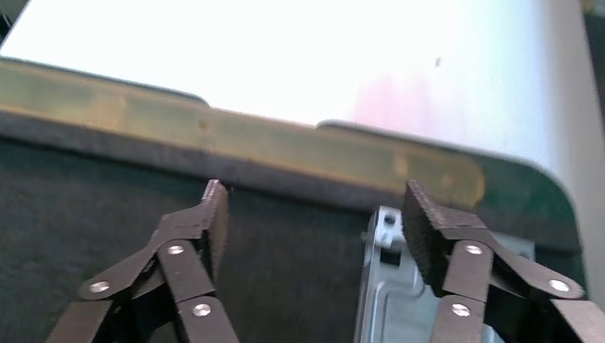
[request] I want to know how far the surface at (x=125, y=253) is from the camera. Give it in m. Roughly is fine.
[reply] 0.25 metres.
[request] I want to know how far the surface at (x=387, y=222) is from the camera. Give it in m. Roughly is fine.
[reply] 0.28 metres.
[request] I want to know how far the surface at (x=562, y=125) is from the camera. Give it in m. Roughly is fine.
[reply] 0.41 metres.
